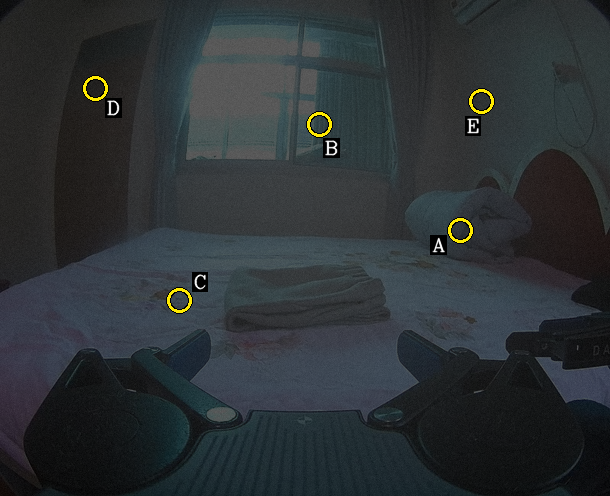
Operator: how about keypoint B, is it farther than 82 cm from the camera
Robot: Yes.
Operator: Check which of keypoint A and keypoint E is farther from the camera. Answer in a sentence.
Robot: Of keypoint A and keypoint E, the one farther from the camera is keypoint E.
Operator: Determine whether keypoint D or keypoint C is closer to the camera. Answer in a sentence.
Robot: In this photo, of keypoint D and keypoint C, the one closer to the camera is keypoint C.
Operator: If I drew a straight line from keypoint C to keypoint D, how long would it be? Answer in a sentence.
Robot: The distance from keypoint C to keypoint D is 231.9 cm.
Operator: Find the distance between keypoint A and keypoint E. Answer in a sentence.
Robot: Keypoint E lies at a distance from keypoint A of about 114.0 cm.
